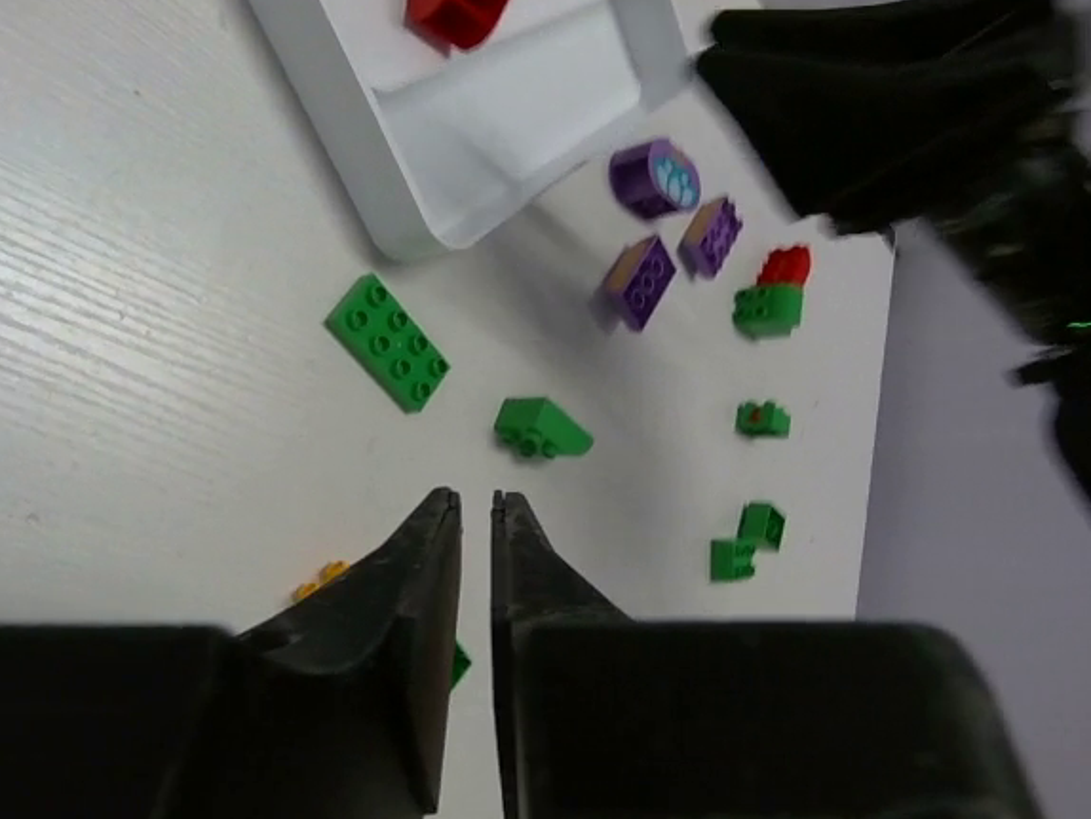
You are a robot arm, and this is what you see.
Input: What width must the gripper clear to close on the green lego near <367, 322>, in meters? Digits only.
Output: 0.032
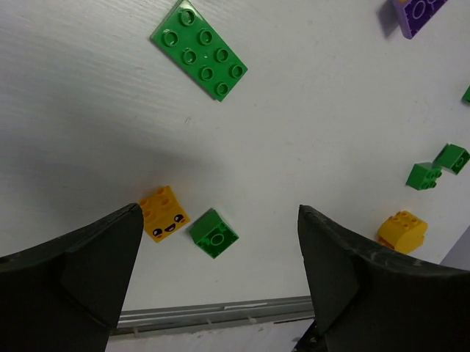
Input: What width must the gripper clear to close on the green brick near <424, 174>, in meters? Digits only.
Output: 0.035
